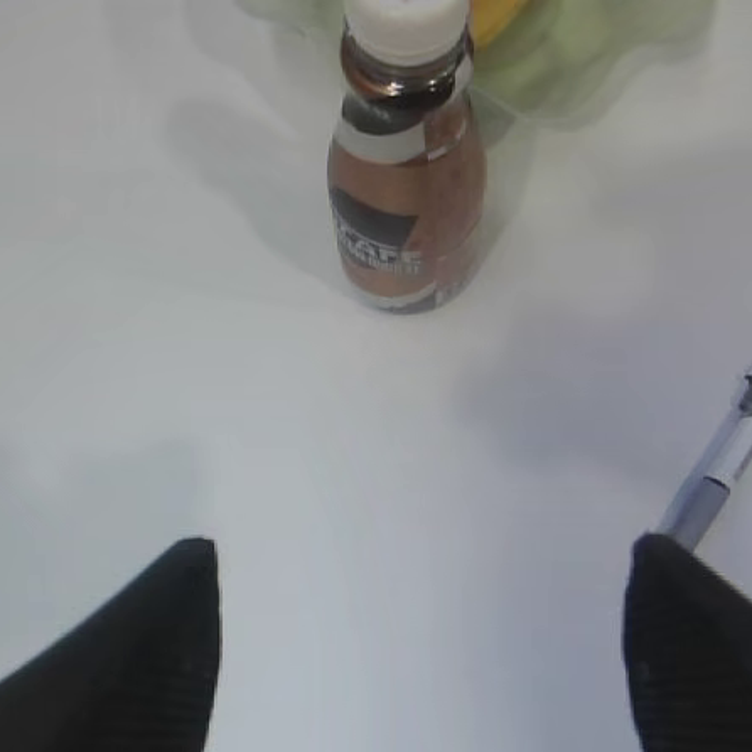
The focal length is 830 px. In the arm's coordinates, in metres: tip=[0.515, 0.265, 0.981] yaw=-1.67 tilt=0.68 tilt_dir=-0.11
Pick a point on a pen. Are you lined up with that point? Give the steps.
Pen: pixel (746, 435)
Where the gripper would land if lowered straight down: (408, 628)
Gap right in the picture ~ 0.133 m
Gap up in the picture ~ 0.076 m
Picture right, in the arm's axes = (cos(yaw), sin(yaw)) = (cos(-1.67), sin(-1.67)) = (-0.099, -0.995)
Picture up, in the arm's axes = (-sin(yaw), cos(yaw)) = (0.995, -0.099)
Move = gap right * picture right + gap up * picture up = 0.133 * (-0.099, -0.995) + 0.076 * (0.995, -0.099) = (0.062, -0.140) m
Goal = tip + move = (0.515, 0.265) + (0.062, -0.140) = (0.577, 0.125) m
Length of the move = sqrt(0.062**2 + (-0.140)**2) = 0.153 m
Lined up (within 0.02 m)? 0.153 >= 0.02, so no
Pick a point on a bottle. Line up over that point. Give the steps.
Bottle: pixel (407, 186)
Where the gripper would land if lowered straight down: (408, 628)
Gap right in the picture ~ -0.003 m
Gap up in the picture ~ 0.133 m
Picture right, in the arm's axes = (cos(yaw), sin(yaw)) = (cos(-1.67), sin(-1.67)) = (-0.099, -0.995)
Picture up, in the arm's axes = (-sin(yaw), cos(yaw)) = (0.995, -0.099)
Move = gap right * picture right + gap up * picture up = -0.003 * (-0.099, -0.995) + 0.133 * (0.995, -0.099) = (0.133, -0.010) m
Goal = tip + move = (0.515, 0.265) + (0.133, -0.010) = (0.648, 0.255) m
Length of the move = sqrt(0.133**2 + (-0.010)**2) = 0.133 m
Lined up to begin with (within 0.02 m)? 0.133 >= 0.02, so no
